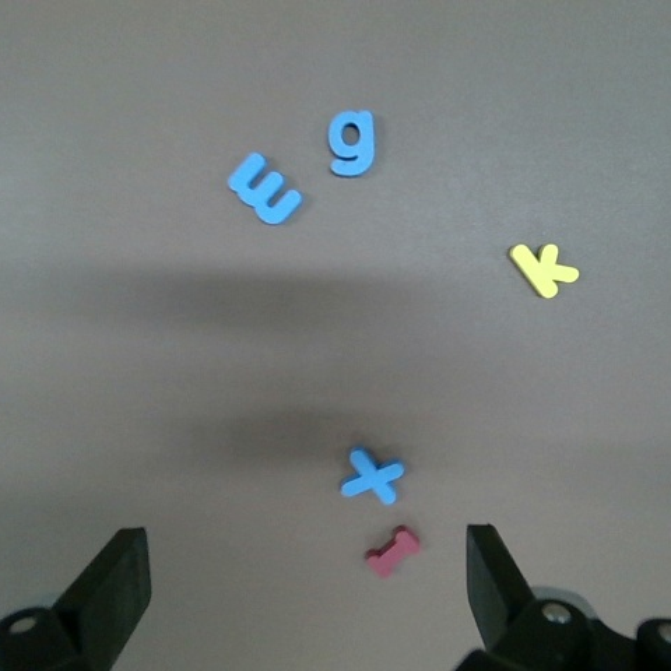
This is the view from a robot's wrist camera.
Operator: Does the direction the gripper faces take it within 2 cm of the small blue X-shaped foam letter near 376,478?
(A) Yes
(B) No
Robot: B
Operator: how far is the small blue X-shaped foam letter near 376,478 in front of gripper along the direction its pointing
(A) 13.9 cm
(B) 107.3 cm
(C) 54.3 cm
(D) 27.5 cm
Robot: A
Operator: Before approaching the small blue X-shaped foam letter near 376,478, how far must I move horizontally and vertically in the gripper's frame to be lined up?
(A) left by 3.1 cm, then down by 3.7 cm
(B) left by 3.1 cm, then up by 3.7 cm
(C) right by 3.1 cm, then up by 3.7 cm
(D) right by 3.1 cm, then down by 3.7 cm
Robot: D
